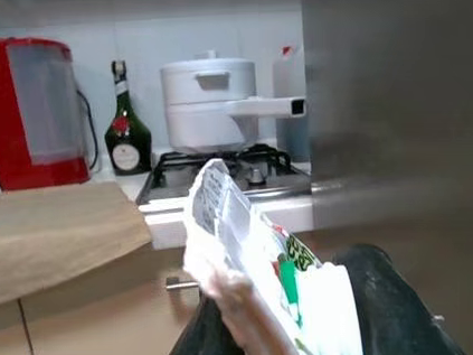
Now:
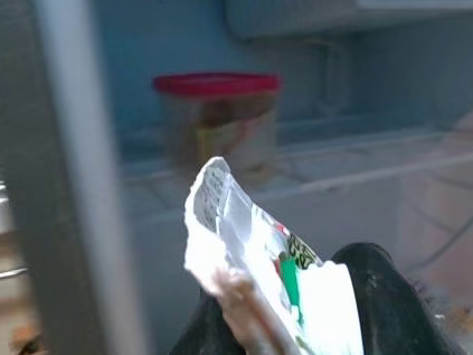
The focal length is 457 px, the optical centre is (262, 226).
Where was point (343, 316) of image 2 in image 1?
on the gripper
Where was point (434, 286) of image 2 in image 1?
out of view
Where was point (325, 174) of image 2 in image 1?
out of view
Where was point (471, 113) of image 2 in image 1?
out of view
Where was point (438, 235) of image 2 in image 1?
out of view
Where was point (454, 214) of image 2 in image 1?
out of view
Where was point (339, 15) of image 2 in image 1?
out of view
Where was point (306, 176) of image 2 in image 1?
out of view
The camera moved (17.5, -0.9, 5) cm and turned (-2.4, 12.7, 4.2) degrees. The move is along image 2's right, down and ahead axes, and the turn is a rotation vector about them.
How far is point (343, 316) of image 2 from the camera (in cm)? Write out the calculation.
In image 1: it moves with the camera, so can't triangulate
Depth by eye ≈ 6.8 cm
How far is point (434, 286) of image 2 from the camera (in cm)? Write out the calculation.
In image 1: out of view, so can't triangulate
Depth by eye ≈ 49.1 cm
